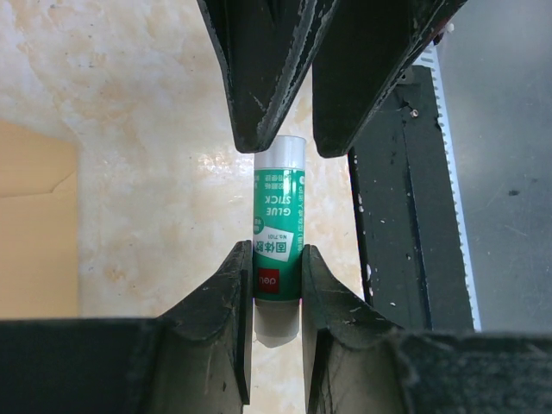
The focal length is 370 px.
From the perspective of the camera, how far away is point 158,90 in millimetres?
300

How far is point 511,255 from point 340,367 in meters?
0.433

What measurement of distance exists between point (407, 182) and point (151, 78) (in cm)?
25.7

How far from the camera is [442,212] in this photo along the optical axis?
1.256 feet

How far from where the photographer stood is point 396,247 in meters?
0.358

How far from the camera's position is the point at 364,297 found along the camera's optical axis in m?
0.340

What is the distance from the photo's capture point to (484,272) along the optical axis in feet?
1.281

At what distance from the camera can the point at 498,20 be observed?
476 mm

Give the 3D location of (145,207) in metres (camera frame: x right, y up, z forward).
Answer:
(-0.098, 0.000, 0.280)

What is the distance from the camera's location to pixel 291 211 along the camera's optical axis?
5.27 inches

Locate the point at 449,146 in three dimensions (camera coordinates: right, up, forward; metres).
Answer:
(0.189, 0.066, 0.404)

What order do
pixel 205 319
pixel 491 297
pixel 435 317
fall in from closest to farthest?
pixel 205 319
pixel 435 317
pixel 491 297

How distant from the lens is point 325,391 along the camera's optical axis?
7.7 cm

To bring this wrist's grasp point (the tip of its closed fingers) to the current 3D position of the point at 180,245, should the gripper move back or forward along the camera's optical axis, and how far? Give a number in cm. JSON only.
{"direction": "forward", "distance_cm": 13.6}

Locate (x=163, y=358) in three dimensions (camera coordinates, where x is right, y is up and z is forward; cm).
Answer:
(-1.3, -1.7, 4.2)

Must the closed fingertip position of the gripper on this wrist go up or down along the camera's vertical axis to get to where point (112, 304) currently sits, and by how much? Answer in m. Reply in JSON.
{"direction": "down", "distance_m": 0.049}

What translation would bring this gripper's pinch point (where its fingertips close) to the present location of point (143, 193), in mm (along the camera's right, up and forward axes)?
(-101, 29, 132)

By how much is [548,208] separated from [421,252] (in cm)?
21.2

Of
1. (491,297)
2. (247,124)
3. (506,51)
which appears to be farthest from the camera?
(506,51)

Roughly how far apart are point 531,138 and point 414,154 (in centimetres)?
19.4

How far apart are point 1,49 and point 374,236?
332 millimetres

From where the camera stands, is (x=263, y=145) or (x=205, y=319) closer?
(x=205, y=319)

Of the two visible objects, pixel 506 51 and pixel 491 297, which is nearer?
pixel 491 297

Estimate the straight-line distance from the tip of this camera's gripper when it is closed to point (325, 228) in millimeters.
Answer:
191

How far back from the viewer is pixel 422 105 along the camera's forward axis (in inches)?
15.62

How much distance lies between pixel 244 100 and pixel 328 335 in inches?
3.04

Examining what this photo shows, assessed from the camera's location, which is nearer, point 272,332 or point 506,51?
point 272,332
